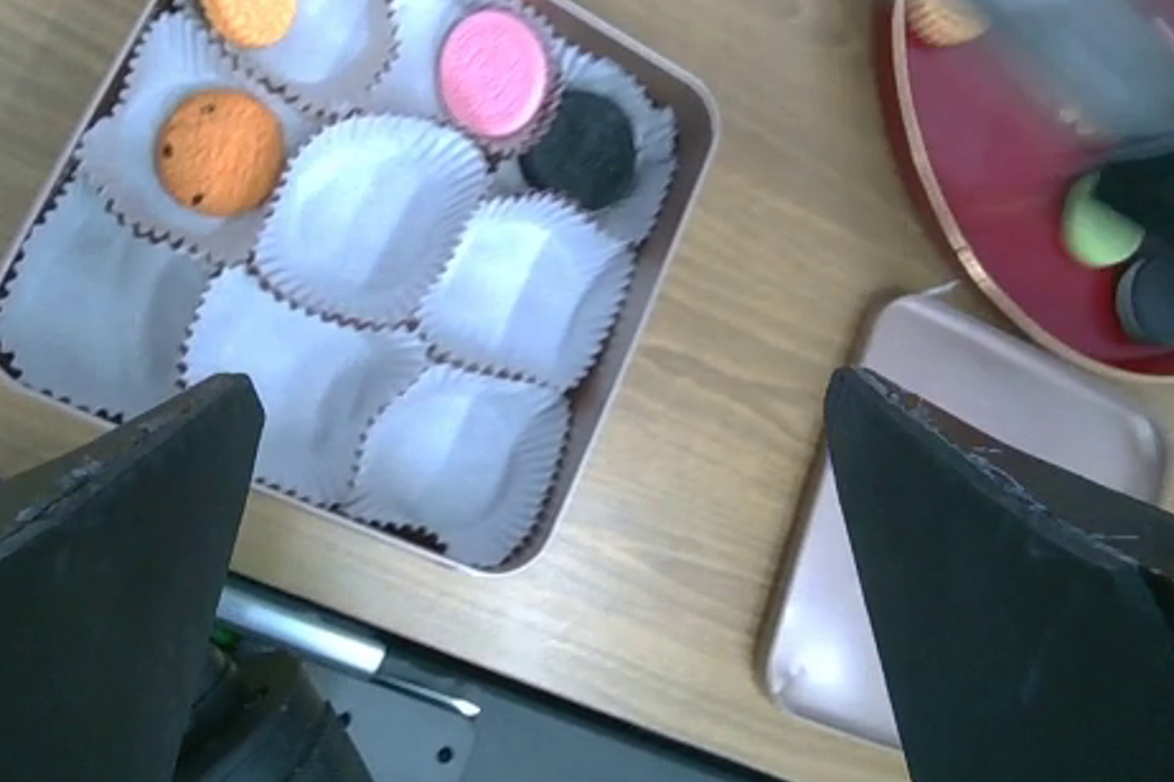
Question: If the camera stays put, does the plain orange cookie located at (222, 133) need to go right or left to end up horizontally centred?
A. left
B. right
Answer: B

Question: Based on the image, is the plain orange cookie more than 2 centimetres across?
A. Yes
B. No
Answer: A

